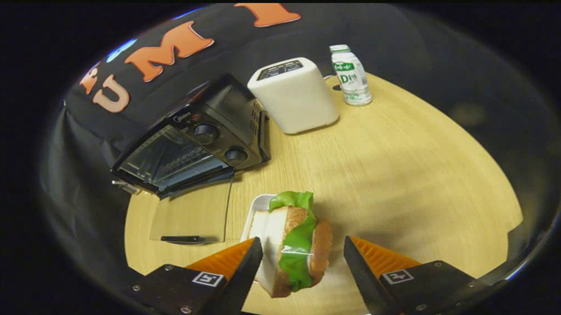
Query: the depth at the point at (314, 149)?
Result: ~32.2 cm
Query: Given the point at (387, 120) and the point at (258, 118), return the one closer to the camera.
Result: The point at (387, 120)
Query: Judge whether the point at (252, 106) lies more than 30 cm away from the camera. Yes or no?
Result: Yes
